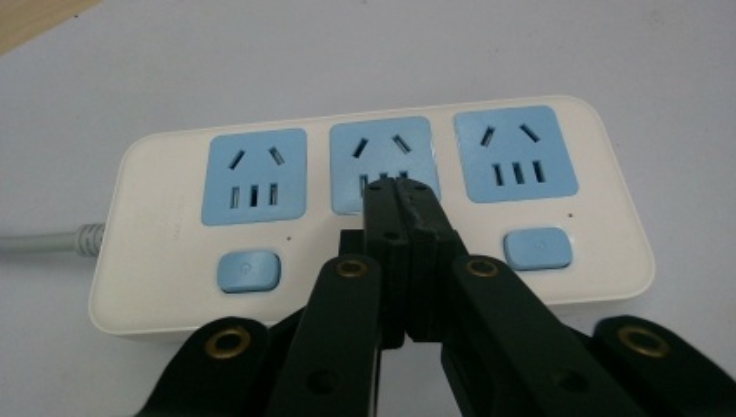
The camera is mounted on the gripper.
> Report the depth value at the surface at column 530, row 304. Tell me briefly.
I'd estimate 6.4 cm.
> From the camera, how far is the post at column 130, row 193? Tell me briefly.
The camera can't see the post from here.
> At what distance from the camera does the surface at column 585, row 171 appear? Tell me briefly.
11.6 cm or so.
> At which pixel can you see the white power strip, and how far away, in centimeters?
column 608, row 233, 10.8 cm
